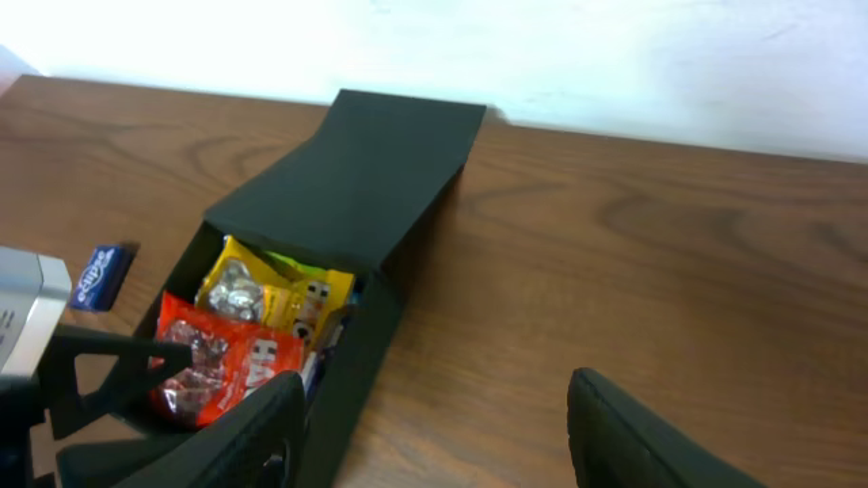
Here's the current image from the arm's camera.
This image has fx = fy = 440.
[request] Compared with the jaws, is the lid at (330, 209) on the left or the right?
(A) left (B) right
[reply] A
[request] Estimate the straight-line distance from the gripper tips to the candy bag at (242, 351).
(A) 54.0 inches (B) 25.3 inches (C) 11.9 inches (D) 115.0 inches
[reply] C
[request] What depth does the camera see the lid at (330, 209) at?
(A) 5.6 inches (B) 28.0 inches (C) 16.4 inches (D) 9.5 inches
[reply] C
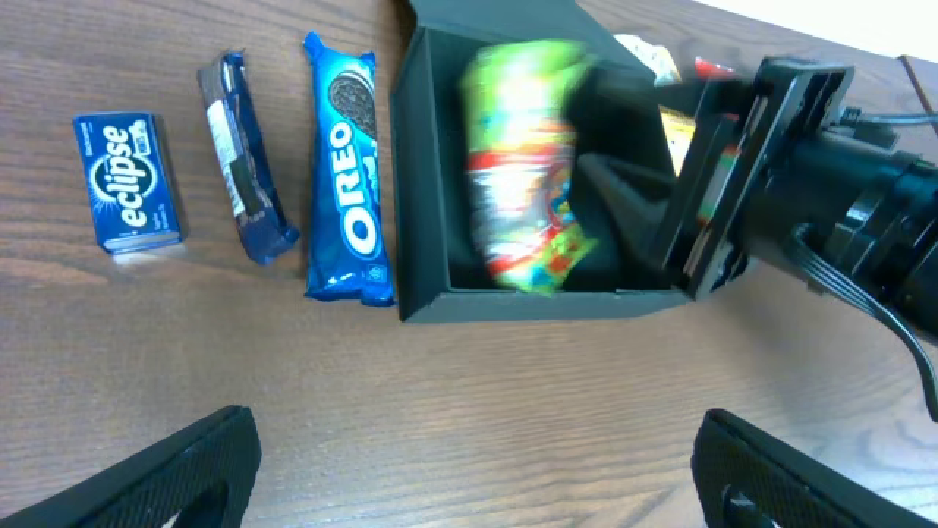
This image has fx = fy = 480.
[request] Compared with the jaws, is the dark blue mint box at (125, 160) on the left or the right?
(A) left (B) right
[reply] A
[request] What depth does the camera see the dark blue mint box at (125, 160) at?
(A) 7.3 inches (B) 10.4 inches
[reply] B
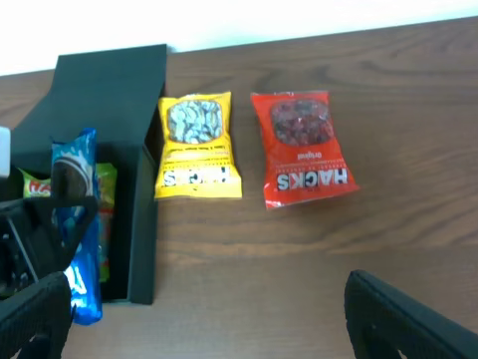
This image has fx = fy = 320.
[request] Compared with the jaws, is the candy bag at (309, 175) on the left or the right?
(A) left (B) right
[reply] B
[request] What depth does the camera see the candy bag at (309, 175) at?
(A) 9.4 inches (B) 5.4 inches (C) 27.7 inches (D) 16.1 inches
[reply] D
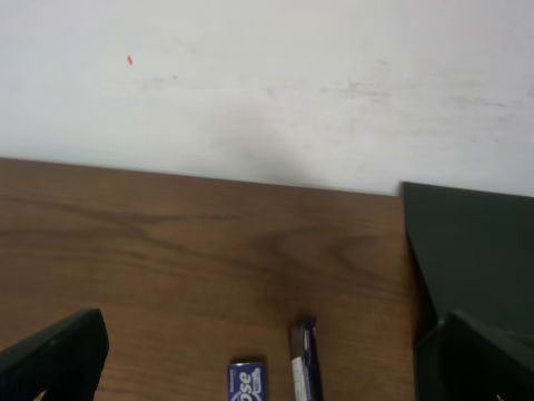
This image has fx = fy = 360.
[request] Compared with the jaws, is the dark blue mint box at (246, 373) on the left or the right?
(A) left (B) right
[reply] A
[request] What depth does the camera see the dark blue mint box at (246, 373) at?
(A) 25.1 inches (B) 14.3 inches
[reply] B
